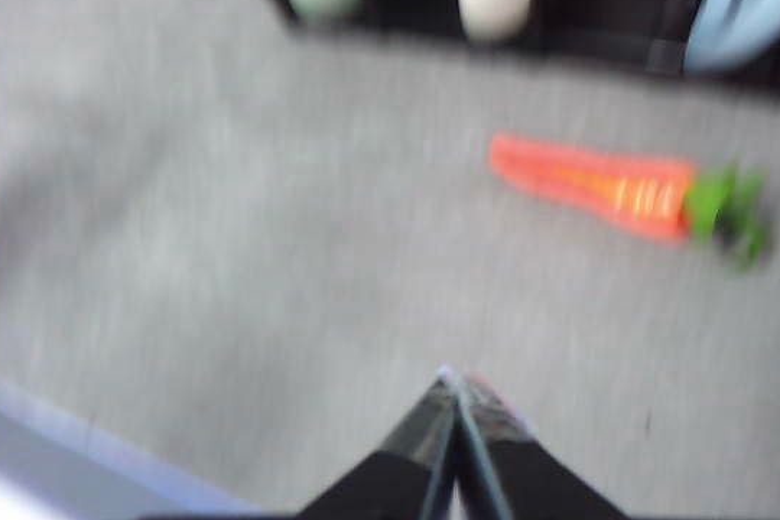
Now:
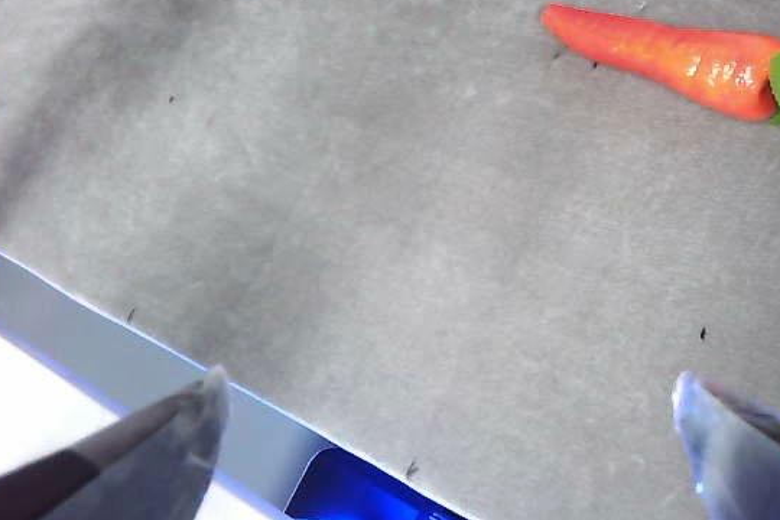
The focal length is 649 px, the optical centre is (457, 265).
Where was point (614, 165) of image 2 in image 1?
[559, 281]
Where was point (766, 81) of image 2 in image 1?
[682, 208]
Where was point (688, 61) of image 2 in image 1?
[615, 191]
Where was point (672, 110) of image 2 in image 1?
[605, 233]
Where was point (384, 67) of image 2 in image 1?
[349, 200]
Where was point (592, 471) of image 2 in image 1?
out of view
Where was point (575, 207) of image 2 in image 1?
[526, 319]
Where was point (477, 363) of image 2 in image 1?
hidden
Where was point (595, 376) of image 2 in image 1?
hidden
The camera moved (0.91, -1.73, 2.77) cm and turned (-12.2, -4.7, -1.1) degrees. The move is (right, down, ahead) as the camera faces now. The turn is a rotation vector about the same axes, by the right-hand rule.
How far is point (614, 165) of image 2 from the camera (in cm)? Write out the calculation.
In image 1: (559, 281)
Lens distortion: small
Corrected for the turn = (559, 281) rotated by (12.2, 4.7, 1.1) degrees = (618, 143)
Parallax in y = 143 - 165 = -22 px
Pixels from centre = 143 - 265 = -122 px
Depth = (focal length × move down - pixels from centre × move ahead) / parallax = (649 × (-1.73) - (-122) × 2.77) / (-22) = (-1122.77 - (-337.94)) / (-22) = -784.83 / (-22) = 35.7 cm
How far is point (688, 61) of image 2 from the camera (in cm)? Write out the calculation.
In image 1: (615, 191)
Lens distortion: small
Corrected for the turn = (615, 191) rotated by (12.2, 4.7, 1.1) degrees = (685, 45)
Parallax in y = 45 - 61 = -16 px
Pixels from centre = 45 - 265 = -220 px
Depth = (focal length × move down - pixels from centre × move ahead) / parallax = (649 × (-1.73) - (-220) × 2.77) / (-16) = (-1122.77 - (-609.4)) / (-16) = -513.37 / (-16) = 32.1 cm
